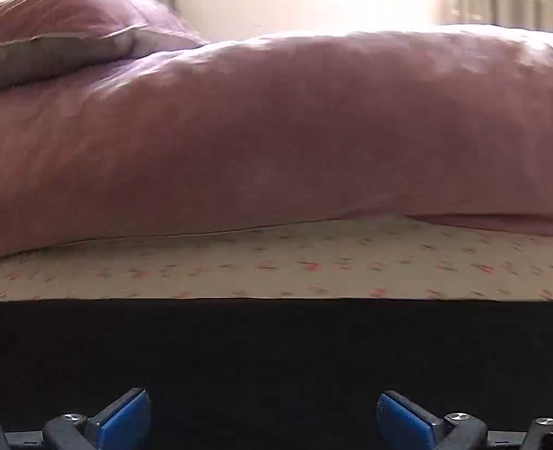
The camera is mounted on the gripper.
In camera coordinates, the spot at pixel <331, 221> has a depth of 14.5 inches.
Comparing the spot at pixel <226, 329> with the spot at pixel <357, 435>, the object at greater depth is the spot at pixel <226, 329>.
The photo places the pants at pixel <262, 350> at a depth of 9.1 inches.
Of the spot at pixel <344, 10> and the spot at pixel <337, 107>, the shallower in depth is the spot at pixel <337, 107>.
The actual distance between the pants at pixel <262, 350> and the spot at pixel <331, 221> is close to 6.6 inches.
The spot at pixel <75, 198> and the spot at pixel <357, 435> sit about 12.0 inches from each other.
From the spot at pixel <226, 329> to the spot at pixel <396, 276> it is 5.3 inches.
